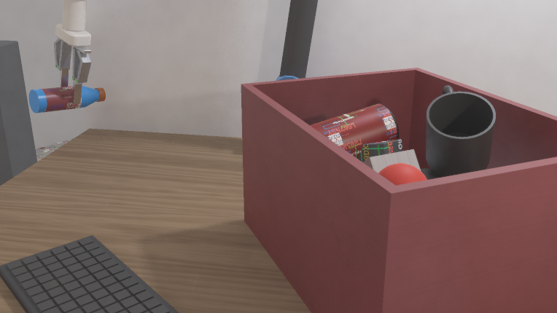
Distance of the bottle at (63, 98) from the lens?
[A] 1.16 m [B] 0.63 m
[A]
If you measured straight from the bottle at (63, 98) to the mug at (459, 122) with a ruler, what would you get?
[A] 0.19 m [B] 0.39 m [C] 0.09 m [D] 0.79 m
[D]
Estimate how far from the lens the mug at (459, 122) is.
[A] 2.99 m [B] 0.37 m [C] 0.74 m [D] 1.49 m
[C]
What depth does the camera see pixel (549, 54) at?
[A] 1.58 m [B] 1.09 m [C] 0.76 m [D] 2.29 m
[B]
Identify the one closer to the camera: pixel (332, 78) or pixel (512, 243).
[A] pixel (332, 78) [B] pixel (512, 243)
[B]
